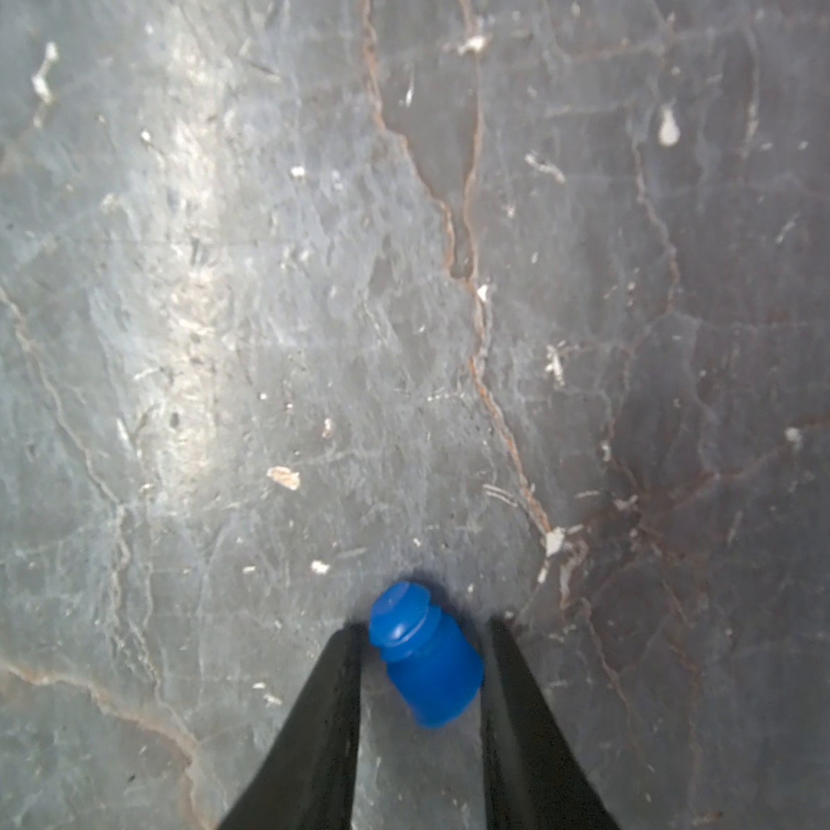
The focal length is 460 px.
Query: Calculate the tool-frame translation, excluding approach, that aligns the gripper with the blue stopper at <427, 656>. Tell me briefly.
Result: 0.2 centimeters to the right and 0.9 centimeters up, roughly.
